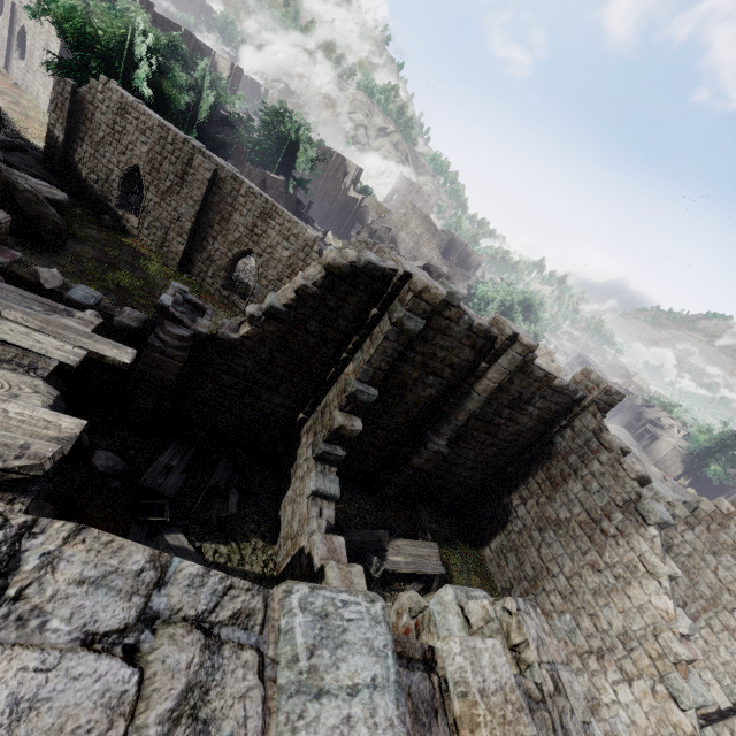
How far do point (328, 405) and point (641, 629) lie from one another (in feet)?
35.7

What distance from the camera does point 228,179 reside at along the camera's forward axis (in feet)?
63.6

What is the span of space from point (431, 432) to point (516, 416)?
3568mm

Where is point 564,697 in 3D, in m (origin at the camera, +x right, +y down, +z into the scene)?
(1.98, 3.33, 3.72)

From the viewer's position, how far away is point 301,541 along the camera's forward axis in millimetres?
9227

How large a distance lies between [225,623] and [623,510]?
13948 mm

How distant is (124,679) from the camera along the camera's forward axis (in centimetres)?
114

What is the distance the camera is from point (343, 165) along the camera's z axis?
224 feet

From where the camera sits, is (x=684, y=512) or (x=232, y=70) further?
(x=232, y=70)

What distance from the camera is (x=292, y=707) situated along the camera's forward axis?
1460 mm

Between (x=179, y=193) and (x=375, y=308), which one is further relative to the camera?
(x=179, y=193)

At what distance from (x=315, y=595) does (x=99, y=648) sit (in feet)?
3.21

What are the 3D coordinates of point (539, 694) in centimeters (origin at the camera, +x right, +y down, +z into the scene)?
(162, 307, 346)

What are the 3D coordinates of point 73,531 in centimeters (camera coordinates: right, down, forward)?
(-102, 57, 127)

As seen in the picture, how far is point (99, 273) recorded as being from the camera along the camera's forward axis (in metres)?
17.0

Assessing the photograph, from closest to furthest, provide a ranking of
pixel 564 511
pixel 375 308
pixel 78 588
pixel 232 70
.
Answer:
pixel 78 588
pixel 375 308
pixel 564 511
pixel 232 70

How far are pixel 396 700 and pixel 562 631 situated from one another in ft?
45.4

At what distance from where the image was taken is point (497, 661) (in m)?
2.71

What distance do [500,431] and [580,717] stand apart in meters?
11.4

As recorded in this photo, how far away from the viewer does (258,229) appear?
19641mm

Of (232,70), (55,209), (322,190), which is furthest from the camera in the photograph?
(322,190)

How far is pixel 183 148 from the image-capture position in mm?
19625

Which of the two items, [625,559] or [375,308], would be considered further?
[625,559]
